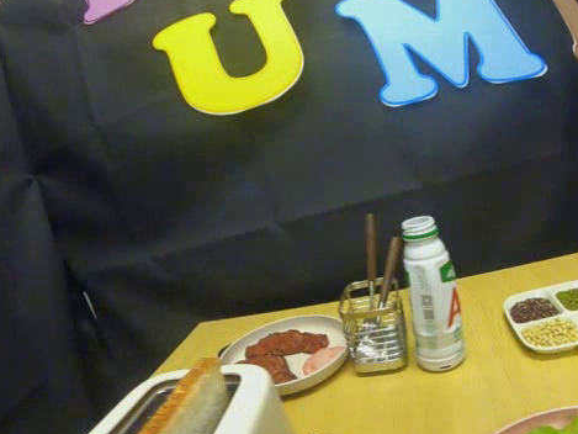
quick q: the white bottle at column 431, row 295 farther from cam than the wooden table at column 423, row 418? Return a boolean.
true
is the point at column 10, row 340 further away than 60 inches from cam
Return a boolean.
false
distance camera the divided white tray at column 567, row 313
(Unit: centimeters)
The depth is 44.0 centimeters.
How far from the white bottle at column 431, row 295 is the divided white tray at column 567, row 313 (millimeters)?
It's about 227 millimeters.
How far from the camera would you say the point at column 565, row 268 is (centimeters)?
It's 59.6 centimeters away.
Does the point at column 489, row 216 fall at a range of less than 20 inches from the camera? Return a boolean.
false
